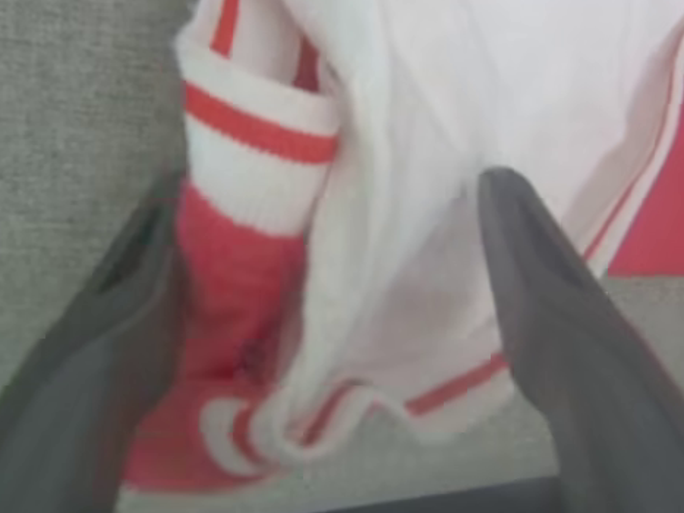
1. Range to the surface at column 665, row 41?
14.6 cm
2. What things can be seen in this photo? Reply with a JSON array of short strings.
["red and white striped fabric", "grey surface", "two dark grey gripper fingers"]
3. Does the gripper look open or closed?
Open, with its fingers apart
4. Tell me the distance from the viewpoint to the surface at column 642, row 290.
20.3 cm
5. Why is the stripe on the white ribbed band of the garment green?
The stripe on the white ribbed band is red, not green.
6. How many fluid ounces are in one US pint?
16 fluid ounces
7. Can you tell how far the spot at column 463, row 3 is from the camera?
11.4 cm
